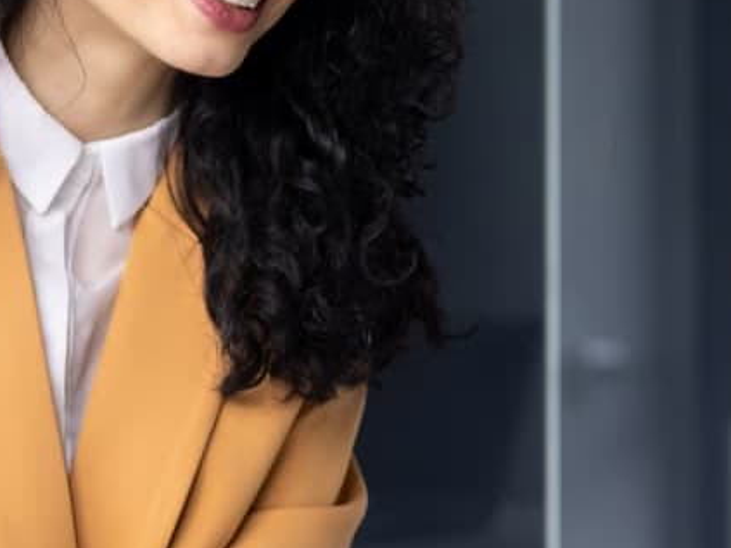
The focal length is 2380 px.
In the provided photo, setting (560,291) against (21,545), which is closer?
(21,545)

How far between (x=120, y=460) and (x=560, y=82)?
164cm

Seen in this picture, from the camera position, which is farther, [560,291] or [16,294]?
[560,291]

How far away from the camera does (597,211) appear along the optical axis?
333 centimetres

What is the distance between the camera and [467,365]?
3.23m

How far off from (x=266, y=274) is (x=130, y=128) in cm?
17

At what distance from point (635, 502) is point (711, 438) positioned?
0.14 meters

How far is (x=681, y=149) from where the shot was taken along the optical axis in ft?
11.2

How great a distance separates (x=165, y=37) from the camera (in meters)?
1.76

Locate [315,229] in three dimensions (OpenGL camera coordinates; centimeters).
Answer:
(-4, 4, -193)

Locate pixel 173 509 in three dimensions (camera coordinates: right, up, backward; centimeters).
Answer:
(-14, -17, -172)

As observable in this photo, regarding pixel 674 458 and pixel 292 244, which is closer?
pixel 292 244

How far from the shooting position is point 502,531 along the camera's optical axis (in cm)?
325

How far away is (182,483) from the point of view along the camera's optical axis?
1733 mm

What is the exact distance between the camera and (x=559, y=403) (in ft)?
10.7

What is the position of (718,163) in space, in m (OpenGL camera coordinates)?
(0.50, 0.16, -3.40)

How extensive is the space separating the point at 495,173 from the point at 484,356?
0.25 m

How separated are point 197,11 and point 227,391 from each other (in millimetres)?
283

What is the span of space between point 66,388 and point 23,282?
0.37 ft

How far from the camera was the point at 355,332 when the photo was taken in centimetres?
189

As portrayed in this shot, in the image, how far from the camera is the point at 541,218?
3.26m
